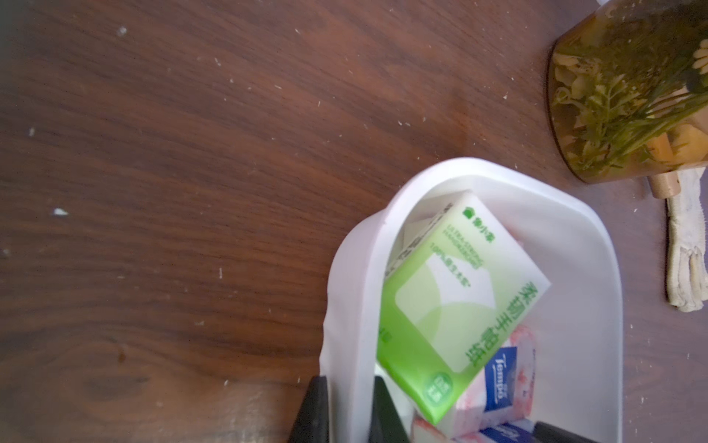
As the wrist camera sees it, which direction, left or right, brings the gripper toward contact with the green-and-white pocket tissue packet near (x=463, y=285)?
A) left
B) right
B
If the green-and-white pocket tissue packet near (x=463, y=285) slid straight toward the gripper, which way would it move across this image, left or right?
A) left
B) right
A
